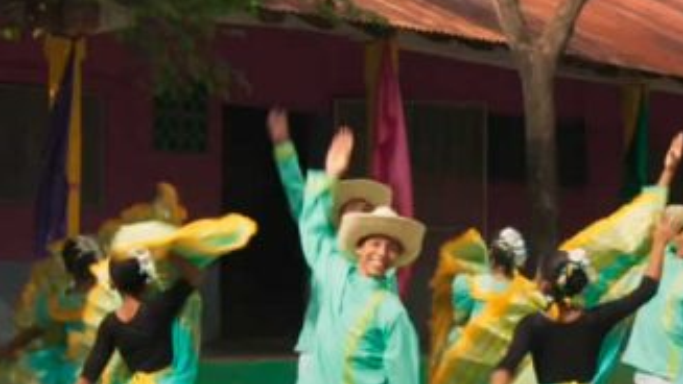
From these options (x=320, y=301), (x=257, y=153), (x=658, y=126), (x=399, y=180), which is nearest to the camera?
(x=320, y=301)

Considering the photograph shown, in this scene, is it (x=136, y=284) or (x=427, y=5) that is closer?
(x=136, y=284)

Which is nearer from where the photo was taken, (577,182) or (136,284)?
(136,284)

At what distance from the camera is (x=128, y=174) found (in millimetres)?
14407

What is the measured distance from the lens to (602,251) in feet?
29.8

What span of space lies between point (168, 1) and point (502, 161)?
7585mm

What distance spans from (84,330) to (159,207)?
2.43 ft

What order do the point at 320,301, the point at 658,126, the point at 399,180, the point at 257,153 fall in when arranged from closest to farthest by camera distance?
the point at 320,301 < the point at 399,180 < the point at 257,153 < the point at 658,126

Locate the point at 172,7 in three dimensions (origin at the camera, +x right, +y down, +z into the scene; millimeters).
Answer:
(-849, -932, 10104)

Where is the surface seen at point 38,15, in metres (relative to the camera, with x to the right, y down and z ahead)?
(-1.64, -0.96, 10.99)

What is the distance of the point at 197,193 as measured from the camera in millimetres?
14914

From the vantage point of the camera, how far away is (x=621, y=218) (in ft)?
29.9

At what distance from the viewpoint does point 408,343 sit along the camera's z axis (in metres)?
7.70

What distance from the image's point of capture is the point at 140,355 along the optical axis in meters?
8.12

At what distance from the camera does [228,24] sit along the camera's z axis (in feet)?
39.7

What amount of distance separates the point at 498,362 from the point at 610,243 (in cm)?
91

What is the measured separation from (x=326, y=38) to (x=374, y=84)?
2.40 metres

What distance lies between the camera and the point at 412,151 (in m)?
16.2

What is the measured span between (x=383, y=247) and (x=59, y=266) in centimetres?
301

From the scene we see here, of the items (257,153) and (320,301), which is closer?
(320,301)

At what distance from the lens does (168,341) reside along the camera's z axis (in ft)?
26.8

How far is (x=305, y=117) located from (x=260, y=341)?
5.81 ft

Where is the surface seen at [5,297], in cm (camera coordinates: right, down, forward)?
(-225, 71, 1358)
